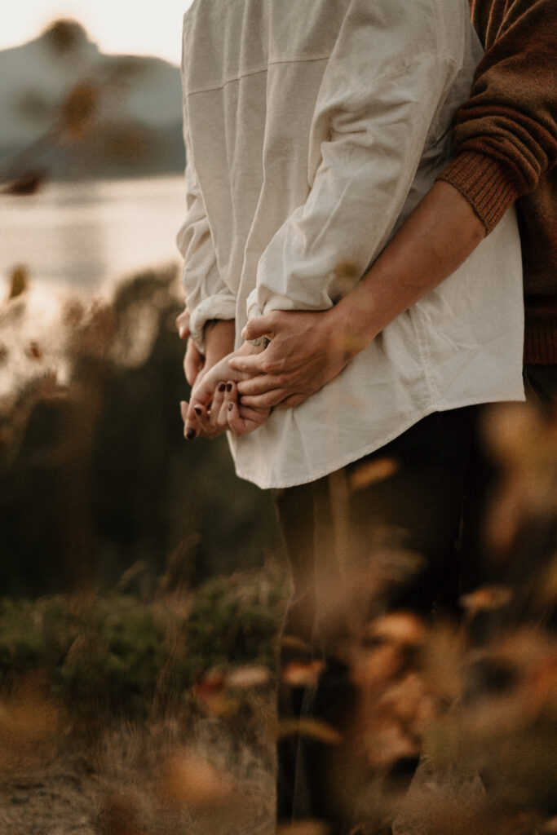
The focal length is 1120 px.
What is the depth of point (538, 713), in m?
1.463
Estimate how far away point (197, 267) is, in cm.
157.2
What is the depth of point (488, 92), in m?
1.297
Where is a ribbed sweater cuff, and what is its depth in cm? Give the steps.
Pixel: (482, 185)
Endpoints: (457, 157), (506, 211)
Size in pixels = sqrt((506 - 457)^2 + (211 - 157)^2) = 73 px
True size ≈ 8.5 cm
Depth = focal length * true size / size in pixels = 1120 * 8.5 / 73 = 130.4 cm
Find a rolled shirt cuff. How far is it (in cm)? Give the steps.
Pixel: (208, 314)
Endpoints: (189, 337), (230, 296)
Size in pixels = sqrt((230 - 189)^2 + (337 - 296)^2) = 58 px
True size ≈ 8.0 cm
Depth = focal length * true size / size in pixels = 1120 * 8.0 / 58 = 154.5 cm
